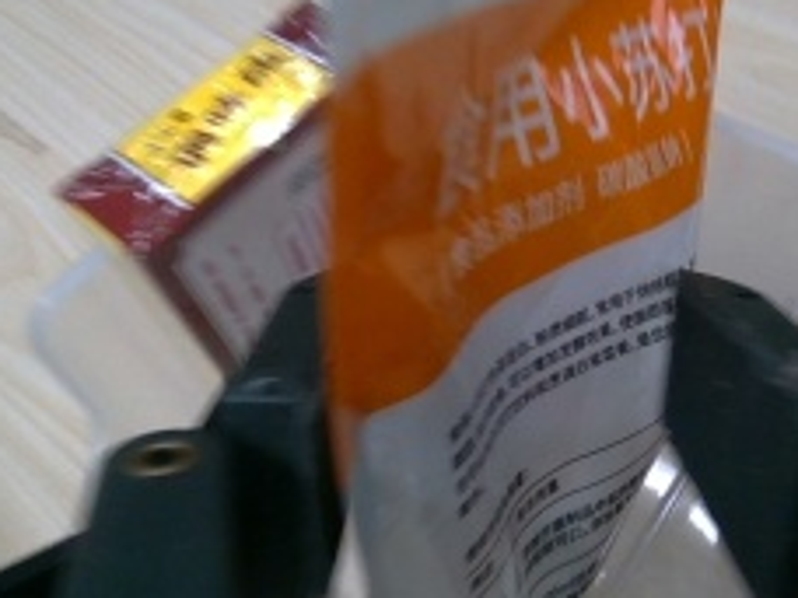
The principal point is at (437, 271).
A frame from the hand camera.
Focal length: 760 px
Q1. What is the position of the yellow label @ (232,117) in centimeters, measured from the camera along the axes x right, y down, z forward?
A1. (-3.6, -2.7, 13.2)

